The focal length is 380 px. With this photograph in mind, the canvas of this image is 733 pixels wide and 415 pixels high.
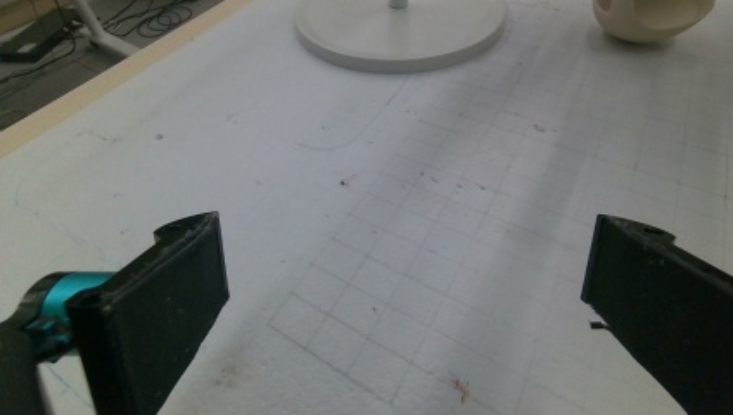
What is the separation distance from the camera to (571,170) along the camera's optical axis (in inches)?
9.52

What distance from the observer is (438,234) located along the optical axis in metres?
0.217

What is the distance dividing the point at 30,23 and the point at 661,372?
2.418 meters

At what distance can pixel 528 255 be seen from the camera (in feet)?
0.671

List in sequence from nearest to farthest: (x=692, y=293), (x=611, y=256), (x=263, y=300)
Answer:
(x=692, y=293) → (x=611, y=256) → (x=263, y=300)

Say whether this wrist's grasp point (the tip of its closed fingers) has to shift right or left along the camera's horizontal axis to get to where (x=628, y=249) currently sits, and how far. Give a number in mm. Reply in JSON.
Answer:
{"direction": "right", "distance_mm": 49}

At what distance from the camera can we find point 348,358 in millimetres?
176

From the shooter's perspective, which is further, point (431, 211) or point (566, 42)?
point (566, 42)

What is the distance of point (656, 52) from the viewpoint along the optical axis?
0.319 metres

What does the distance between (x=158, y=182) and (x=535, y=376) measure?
25.4 cm

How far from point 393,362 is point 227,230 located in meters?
0.125

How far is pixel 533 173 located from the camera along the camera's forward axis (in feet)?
0.792

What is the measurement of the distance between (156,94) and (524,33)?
13.36 inches

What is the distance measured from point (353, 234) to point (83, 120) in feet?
0.844

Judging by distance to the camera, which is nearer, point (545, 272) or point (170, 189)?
point (545, 272)

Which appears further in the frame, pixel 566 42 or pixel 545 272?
pixel 566 42

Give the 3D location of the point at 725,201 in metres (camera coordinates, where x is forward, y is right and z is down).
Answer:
(0.219, 0.211, -0.004)

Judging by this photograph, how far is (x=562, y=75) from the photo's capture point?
1.008 feet

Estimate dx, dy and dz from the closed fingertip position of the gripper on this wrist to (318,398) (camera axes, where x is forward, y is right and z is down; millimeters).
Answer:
(52, -31, 77)

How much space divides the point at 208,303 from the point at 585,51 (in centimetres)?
37.0

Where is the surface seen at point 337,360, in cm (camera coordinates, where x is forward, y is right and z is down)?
(17.5, -1.3, 7.2)

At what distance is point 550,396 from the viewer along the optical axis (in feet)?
0.527

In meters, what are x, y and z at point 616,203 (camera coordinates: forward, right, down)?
(0.223, 0.149, -0.003)

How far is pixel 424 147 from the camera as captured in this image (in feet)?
0.861

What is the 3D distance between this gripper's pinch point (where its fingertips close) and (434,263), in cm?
9.8

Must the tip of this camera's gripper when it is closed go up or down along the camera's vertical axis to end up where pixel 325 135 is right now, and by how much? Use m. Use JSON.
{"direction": "up", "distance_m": 0.060}

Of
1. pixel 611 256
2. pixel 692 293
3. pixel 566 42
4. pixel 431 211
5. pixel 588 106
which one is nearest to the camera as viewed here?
pixel 692 293
